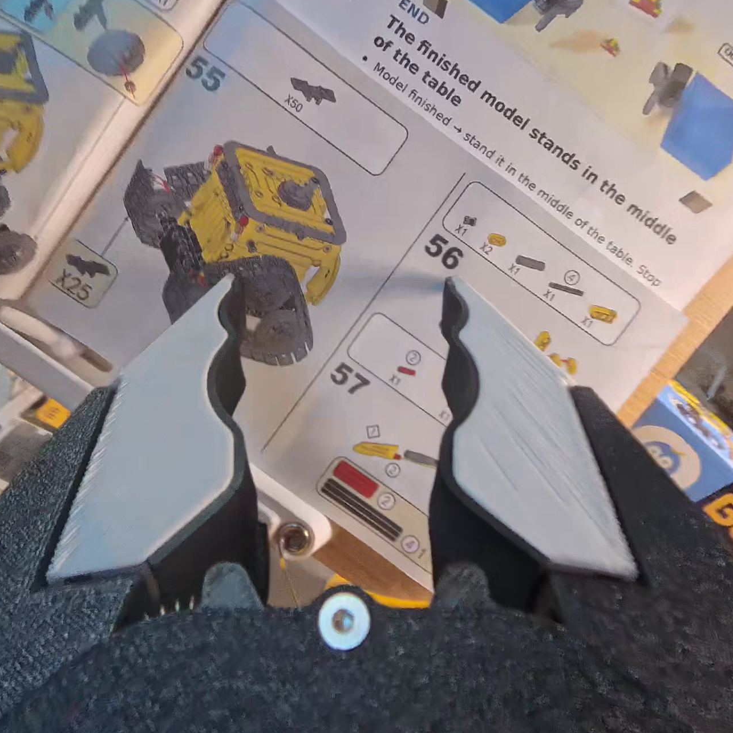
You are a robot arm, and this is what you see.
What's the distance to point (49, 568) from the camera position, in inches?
2.4 in.
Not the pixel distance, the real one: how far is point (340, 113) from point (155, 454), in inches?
4.8 in.
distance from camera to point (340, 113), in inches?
5.6 in.
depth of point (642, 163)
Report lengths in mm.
151 mm.
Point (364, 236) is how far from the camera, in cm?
15.1 cm.
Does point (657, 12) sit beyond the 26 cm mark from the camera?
No.
